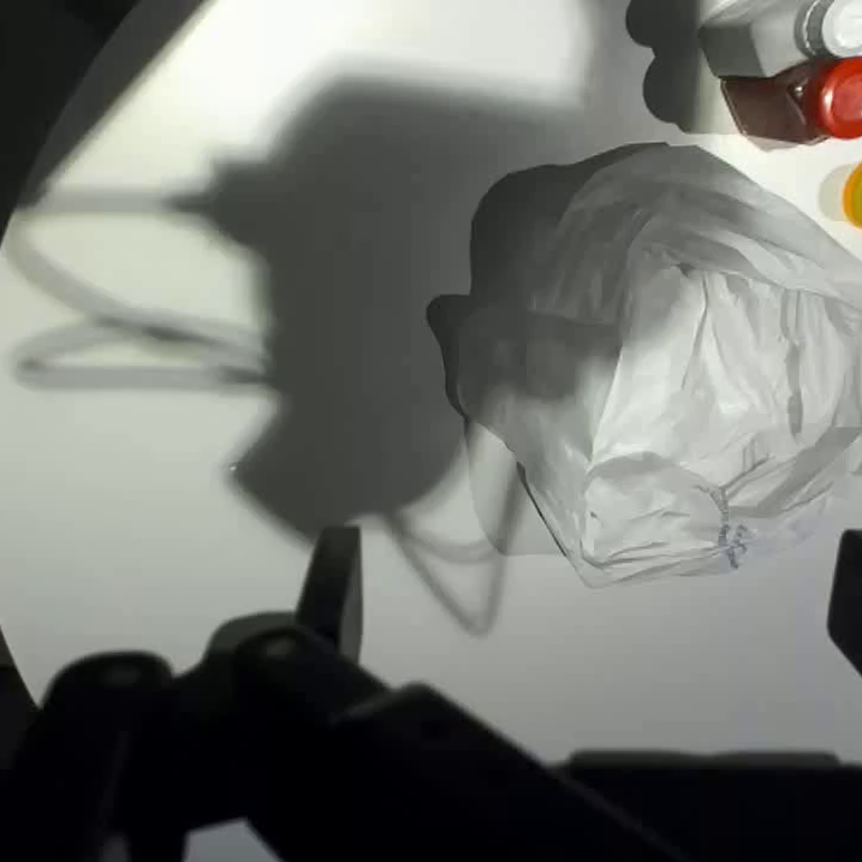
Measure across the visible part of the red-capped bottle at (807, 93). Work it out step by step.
Physical size: about 4.4 cm
Edges: (804, 63), (813, 142)
Size in the image = sqrt((813 - 804)^2 + (142 - 63)^2) = 80 px
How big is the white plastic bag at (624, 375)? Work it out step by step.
Physical size: about 26.7 cm
Edges: (506, 447), (840, 246)
Size in the image = sqrt((840 - 506)^2 + (447 - 246)^2) = 390 px
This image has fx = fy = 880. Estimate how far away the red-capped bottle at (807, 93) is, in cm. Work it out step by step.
Depth = focal length * physical size / size in the image = 880 * 4.4 / 80 = 48.4 cm
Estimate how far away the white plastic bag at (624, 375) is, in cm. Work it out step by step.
Depth = focal length * physical size / size in the image = 880 * 26.7 / 390 = 60.2 cm
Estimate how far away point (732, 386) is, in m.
0.628
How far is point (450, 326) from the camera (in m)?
0.612
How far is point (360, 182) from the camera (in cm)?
56.1
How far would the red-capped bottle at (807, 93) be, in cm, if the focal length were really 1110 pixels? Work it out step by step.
Depth = focal length * physical size / size in the image = 1110 * 4.4 / 80 = 61.0 cm
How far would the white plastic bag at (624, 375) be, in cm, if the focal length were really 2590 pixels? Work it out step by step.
Depth = focal length * physical size / size in the image = 2590 * 26.7 / 390 = 177.3 cm
